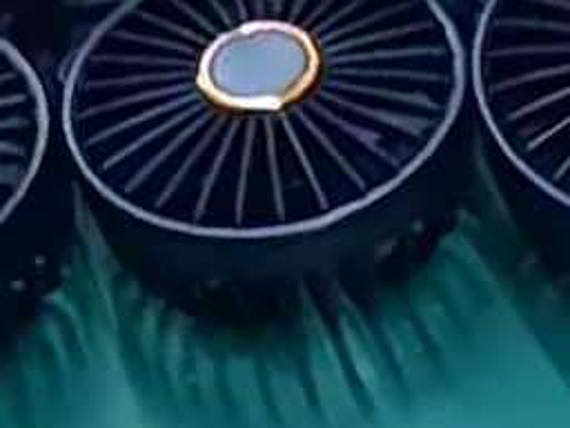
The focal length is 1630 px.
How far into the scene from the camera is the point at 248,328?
0.354 metres

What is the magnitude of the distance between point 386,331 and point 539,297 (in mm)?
34

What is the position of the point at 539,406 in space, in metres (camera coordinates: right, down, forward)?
(0.052, 0.039, 0.337)

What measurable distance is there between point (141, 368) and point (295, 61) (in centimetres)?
7.5

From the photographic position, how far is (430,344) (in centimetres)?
35.3

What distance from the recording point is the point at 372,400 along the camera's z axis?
34.6 cm

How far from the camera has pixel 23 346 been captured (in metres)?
0.366

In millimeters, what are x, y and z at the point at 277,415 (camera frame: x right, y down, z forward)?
(-2, 42, 343)

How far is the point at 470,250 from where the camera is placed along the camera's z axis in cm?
36.6

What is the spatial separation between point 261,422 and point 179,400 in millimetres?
20

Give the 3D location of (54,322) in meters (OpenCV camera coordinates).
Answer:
(-0.052, 0.024, 0.369)

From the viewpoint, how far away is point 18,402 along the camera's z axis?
358 millimetres

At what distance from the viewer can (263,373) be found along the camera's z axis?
34.9 cm

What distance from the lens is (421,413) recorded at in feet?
1.123

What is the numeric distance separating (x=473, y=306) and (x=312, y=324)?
35 mm

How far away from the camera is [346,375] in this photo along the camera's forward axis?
34.9 centimetres
